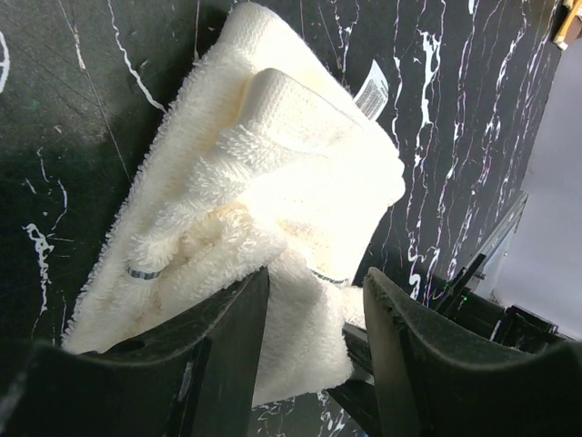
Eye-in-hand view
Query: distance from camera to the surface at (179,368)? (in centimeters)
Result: 6.7 centimeters
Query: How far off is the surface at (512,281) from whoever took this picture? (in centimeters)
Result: 79.3 centimeters
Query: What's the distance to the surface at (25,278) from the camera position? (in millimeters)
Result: 108 millimeters
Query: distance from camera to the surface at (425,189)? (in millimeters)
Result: 305 millimeters
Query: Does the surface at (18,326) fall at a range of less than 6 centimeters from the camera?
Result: no
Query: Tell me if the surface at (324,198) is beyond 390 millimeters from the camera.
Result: no
